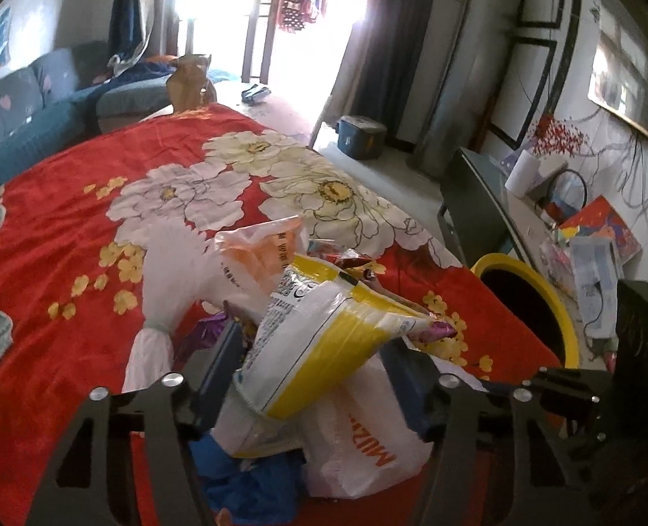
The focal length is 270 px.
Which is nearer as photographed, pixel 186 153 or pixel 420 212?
pixel 186 153

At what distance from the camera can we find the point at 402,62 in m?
1.455

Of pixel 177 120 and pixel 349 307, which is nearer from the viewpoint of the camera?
pixel 349 307

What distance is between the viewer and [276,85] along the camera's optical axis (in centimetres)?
206.3

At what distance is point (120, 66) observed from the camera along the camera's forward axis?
128.2 cm

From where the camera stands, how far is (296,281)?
11.6 cm

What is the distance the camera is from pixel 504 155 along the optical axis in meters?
1.319

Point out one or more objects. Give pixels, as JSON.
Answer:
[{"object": "red blanket", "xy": [59, 252]}]

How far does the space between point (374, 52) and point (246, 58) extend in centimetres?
110.1

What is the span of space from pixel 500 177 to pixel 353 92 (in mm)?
1227

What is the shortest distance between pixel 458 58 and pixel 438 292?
181.3 centimetres

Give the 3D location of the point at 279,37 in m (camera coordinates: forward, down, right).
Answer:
(1.792, -2.060, -0.381)

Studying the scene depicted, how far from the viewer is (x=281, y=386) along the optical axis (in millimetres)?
90

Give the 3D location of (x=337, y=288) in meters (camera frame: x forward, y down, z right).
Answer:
(0.108, 0.010, 0.006)

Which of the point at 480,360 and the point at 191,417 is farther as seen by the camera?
the point at 480,360

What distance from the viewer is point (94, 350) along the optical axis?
128 mm

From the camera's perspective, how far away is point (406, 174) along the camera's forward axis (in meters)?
1.738

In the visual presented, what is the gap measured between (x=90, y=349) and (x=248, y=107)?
110.6 centimetres
